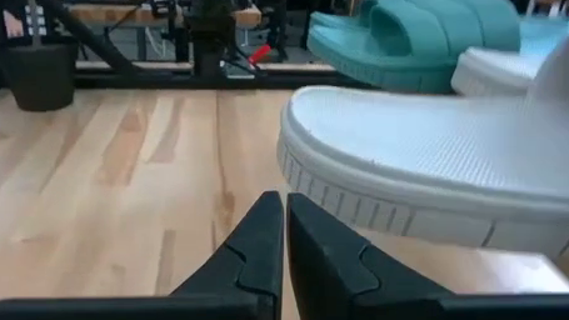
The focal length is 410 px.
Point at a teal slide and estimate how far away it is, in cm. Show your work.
Pixel: (397, 46)
Edge pixels: (309, 38), (519, 38)
Size in the image = 519 − 309 = 210 px
True size ≈ 15.1 cm
Distance from the camera = focal length × true size ÷ size in the image = 410 × 15.1 ÷ 210 = 29.5 cm
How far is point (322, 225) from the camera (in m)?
0.084
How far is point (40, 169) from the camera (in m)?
0.463
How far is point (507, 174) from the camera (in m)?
0.133
